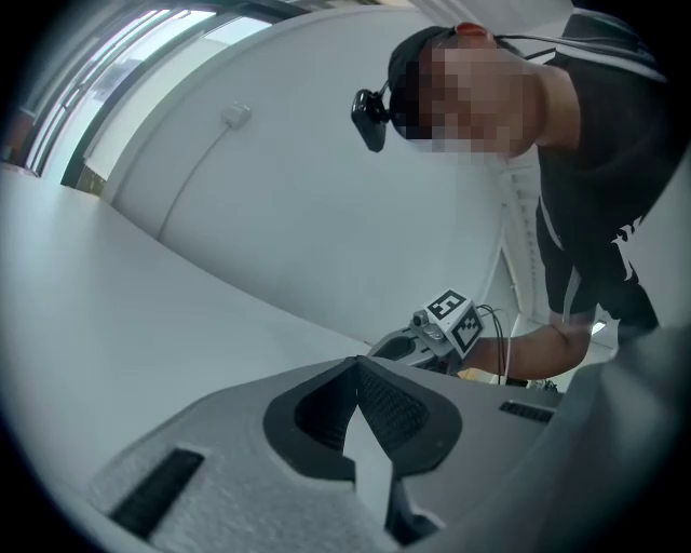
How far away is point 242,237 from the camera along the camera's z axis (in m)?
0.498

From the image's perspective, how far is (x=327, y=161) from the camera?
0.558 meters

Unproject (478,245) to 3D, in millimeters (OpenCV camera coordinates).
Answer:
(1019, -219, 1045)

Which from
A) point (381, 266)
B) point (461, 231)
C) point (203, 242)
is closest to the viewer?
point (203, 242)

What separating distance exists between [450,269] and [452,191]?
0.488m

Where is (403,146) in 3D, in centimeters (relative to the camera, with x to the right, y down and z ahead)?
(28.1, -63.4, 66.2)

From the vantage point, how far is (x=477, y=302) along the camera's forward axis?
122.1cm

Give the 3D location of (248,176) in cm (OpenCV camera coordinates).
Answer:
(-33.8, -33.8, 46.6)

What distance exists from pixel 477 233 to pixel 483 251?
0.183m

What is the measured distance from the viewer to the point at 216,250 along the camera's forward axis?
0.469m

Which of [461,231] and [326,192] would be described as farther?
[461,231]

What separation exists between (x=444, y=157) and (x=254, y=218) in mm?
1074

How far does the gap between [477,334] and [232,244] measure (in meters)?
0.694

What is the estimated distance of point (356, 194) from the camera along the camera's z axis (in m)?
0.628

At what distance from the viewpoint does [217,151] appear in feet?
1.303

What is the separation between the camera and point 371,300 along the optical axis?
0.742 meters

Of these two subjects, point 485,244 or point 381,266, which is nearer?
point 381,266

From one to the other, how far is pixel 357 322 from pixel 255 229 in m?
0.572

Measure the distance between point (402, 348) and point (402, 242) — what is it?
1.904 feet

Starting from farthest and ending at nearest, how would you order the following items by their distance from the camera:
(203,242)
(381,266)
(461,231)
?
1. (461,231)
2. (381,266)
3. (203,242)

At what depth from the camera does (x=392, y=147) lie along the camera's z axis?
644 millimetres

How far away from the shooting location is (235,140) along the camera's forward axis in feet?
1.354

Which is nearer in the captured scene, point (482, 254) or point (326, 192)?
point (326, 192)
